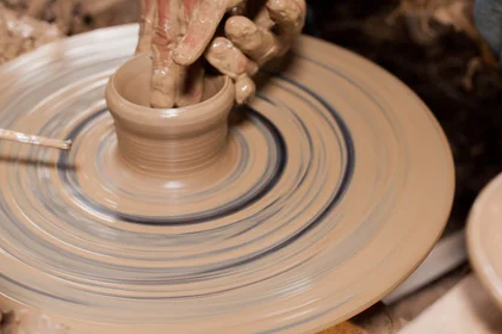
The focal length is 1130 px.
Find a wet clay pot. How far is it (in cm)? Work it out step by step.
Pixel: (167, 125)
Endpoints: (106, 100), (225, 143)
Size in pixels = sqrt((225 - 106)**2 + (143 - 100)**2) = 127 px
Real size ~ 9.9 cm
Depth = focal length * real size / size in pixels = 1130 * 9.9 / 127 = 88.1 cm
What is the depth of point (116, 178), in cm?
90.2
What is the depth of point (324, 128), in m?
0.950
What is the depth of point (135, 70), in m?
0.925
